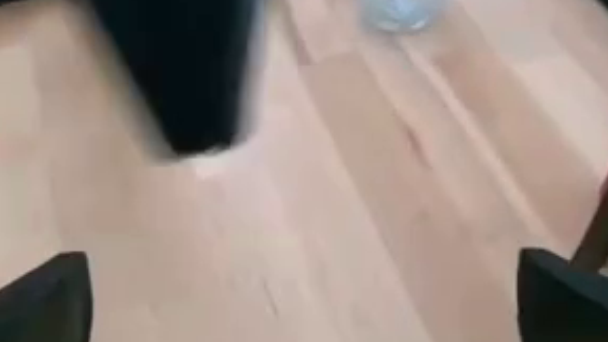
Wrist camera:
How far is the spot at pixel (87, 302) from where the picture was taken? 10.2 cm
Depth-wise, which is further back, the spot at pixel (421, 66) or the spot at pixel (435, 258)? The spot at pixel (421, 66)
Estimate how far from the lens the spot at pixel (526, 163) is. 45.2 cm
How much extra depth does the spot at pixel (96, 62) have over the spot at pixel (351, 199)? 8.4 cm
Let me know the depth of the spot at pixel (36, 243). 41.3 cm
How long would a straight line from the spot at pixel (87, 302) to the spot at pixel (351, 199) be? 33.8 cm
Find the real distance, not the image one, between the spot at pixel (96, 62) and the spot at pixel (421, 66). 24.5 cm
